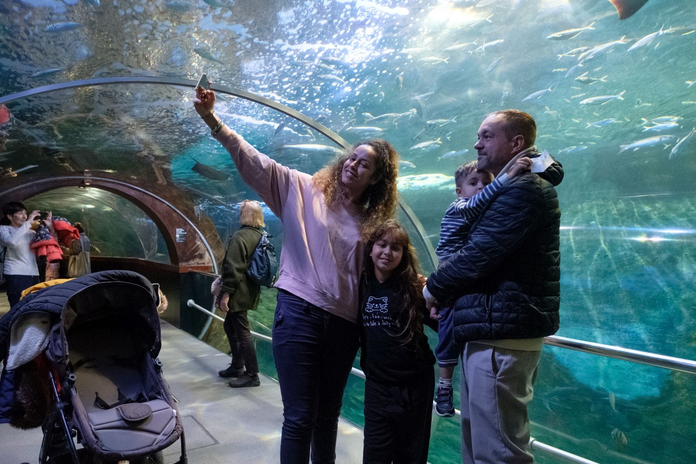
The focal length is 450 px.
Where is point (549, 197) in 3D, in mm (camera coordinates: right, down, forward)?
(621, -105, 1389)

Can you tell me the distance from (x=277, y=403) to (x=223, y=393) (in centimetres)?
59

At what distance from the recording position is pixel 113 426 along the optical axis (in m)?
1.90

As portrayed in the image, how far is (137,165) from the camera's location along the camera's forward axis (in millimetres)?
8345

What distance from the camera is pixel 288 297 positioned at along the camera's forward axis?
1.80 metres

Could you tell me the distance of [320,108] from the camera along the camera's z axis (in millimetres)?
5809

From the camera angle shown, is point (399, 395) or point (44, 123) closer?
point (399, 395)

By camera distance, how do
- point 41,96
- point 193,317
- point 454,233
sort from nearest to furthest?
1. point 454,233
2. point 41,96
3. point 193,317

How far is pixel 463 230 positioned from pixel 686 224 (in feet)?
42.0

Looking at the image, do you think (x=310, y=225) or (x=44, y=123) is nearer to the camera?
(x=310, y=225)

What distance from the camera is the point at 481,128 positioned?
161 cm

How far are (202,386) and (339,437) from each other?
188 centimetres

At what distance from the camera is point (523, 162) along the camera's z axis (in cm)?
143

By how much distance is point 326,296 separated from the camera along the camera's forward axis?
5.88ft

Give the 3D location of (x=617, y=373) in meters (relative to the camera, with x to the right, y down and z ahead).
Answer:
(7.50, 3.94, 12.46)

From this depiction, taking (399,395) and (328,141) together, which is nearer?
(399,395)

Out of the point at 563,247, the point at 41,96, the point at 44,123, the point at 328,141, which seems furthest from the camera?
the point at 563,247

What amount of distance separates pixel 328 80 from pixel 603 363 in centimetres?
1226

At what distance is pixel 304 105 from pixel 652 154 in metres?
11.2

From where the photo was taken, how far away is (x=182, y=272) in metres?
9.22

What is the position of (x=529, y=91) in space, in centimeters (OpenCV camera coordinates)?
(372, -287, 925)

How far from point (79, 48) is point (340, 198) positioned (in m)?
3.04

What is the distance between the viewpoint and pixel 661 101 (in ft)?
35.9
